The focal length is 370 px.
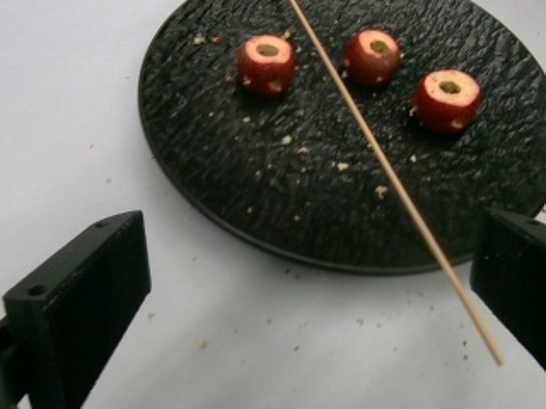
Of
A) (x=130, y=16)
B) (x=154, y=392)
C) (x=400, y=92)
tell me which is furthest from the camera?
(x=130, y=16)

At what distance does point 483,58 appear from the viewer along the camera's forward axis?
8.12 inches

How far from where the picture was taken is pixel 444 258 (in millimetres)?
140

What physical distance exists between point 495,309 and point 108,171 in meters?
0.165

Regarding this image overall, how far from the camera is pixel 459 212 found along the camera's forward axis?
0.518 feet

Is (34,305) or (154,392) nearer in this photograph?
(34,305)

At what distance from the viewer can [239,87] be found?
0.635 ft

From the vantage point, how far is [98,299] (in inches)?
2.81

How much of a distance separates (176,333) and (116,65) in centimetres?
15.7

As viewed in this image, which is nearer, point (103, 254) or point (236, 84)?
point (103, 254)

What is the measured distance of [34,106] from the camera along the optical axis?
0.195m

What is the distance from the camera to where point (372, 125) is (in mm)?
189

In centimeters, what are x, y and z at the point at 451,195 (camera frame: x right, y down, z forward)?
(7.9, -0.4, 16.5)

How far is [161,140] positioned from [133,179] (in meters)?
0.029

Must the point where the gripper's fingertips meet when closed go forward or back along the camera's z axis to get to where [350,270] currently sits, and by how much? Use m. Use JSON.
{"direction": "forward", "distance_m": 0.023}

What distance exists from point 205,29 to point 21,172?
12.0cm

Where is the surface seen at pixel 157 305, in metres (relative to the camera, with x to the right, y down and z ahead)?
(-0.046, 0.041, 0.149)

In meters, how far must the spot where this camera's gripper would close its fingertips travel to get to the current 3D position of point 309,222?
0.039

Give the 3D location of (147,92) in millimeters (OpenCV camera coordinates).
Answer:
(-59, -53, 174)

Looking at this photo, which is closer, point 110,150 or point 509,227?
point 509,227

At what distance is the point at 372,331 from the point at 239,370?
2.15 inches

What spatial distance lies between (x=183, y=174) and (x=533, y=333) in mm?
125

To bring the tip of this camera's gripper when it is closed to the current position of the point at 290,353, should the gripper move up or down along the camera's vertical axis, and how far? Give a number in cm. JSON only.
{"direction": "down", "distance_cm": 5.0}

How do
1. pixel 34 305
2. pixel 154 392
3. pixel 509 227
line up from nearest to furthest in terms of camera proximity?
pixel 34 305 → pixel 509 227 → pixel 154 392

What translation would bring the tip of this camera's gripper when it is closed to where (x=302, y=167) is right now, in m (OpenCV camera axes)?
(0.005, -0.025, 0.058)

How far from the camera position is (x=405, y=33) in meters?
0.221

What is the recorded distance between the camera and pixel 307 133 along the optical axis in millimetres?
183
